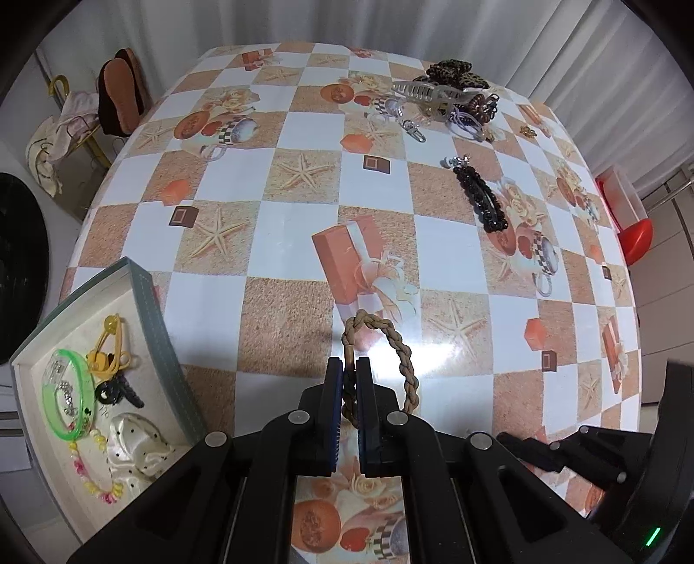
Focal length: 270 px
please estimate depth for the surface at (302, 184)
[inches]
Around 8.2 in
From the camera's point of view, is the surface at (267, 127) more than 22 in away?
No
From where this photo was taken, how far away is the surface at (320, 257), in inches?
Around 7.6 in
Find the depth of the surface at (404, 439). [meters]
Around 0.069 m
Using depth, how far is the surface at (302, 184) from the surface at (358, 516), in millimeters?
Around 262 mm
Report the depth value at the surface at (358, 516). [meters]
Around 0.142 m
